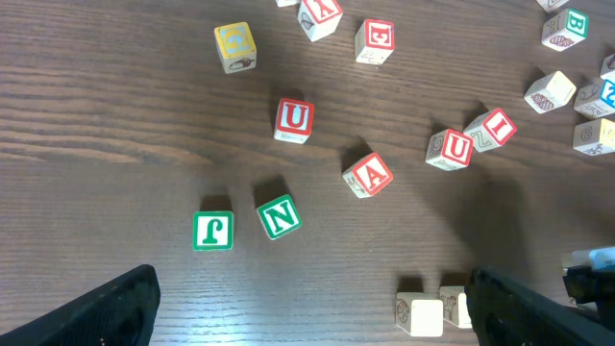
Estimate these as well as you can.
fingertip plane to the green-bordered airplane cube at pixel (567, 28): 12.6 inches
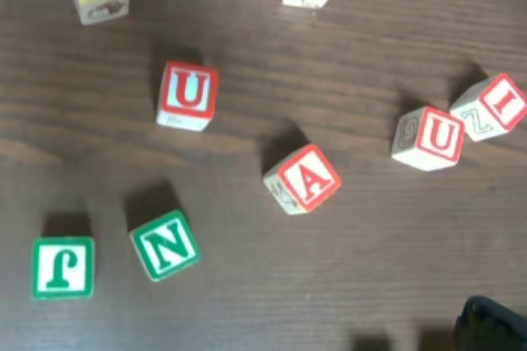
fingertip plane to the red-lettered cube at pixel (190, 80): 7.9 inches
